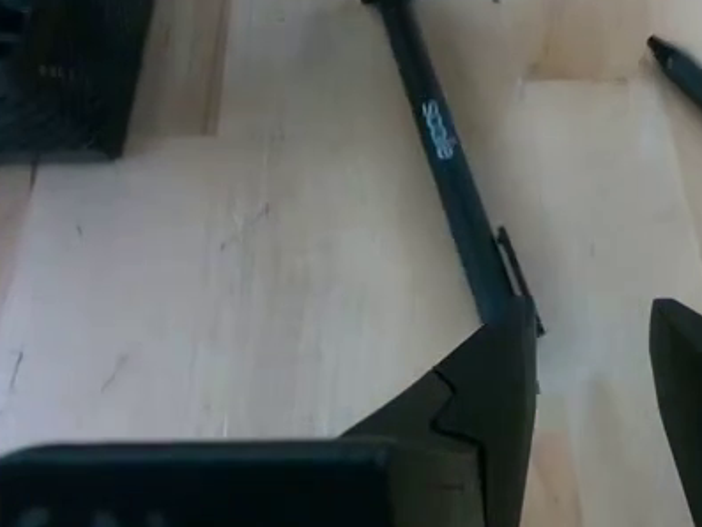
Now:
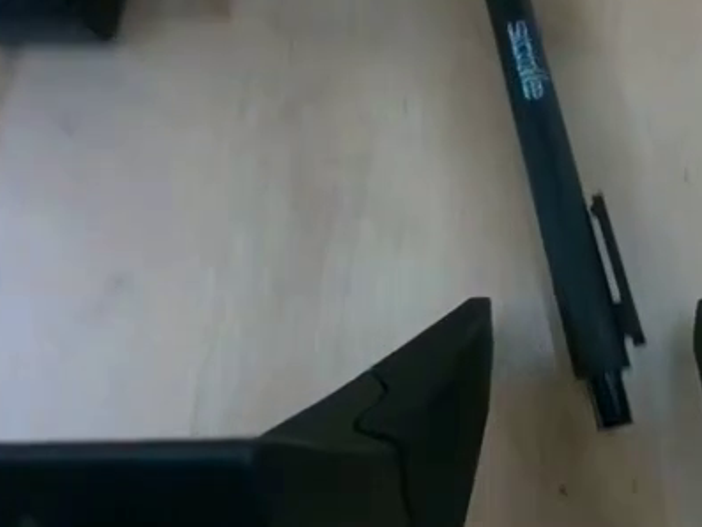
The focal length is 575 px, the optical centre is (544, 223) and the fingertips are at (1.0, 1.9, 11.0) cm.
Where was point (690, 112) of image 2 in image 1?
[596, 196]
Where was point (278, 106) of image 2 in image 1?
[255, 205]
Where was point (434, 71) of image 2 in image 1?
[377, 166]
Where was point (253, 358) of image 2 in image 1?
[241, 419]
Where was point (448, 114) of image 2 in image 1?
[395, 203]
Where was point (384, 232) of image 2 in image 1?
[348, 307]
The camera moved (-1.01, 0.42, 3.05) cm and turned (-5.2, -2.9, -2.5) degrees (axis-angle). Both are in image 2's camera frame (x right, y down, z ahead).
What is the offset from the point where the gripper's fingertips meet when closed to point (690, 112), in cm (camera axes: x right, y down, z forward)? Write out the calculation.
In image 1: (596, 196)
Lens distortion: small
With the camera's turn undone = (596, 196) rotated by (5.2, 2.9, 2.5) degrees = (628, 146)
Parallax in x = 628 − 690 = -62 px
Pixels from centre = 628 − 544 = 84 px
Depth = (focal length × move right − pixels from centre × move ahead) / parallax = (575 × (-1.01) − 84 × 3.05) / (-62) = (-580.75 − 256.2) / (-62) = -836.95 / (-62) = 13.5 cm
Right of the camera = (x − centre x) × depth / focal length = (690 − 544) × 13.5 / 575 = 3.4 cm
Down from the camera = (y − centre y) × depth / focal length = (112 − 223) × 13.5 / 575 = -2.6 cm
Offset = (right, down, depth) − fingertips = (3.4, -2.6, 13.5) − (1.0, 1.9, 11.0) = (2.4, -4.5, 2.5) cm
Between the fingers? no
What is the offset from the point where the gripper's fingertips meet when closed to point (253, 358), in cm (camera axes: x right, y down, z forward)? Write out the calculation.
In image 1: (241, 419)
Lens distortion: small, but the point shifts too little to triangulate reliably
Estimated depth ≈ 10.7 cm
Right of the camera = (x − centre x) × depth / focal length = (253 − 544) × 10.7 / 575 = -5.4 cm
Down from the camera = (y − centre y) × depth / focal length = (358 − 223) × 10.7 / 575 = 2.5 cm
Offset = (right, down, depth) − fingertips = (-5.4, 2.5, 10.7) − (1.0, 1.9, 11.0) = (-6.4, 0.6, -0.3) cm
Between the fingers? no
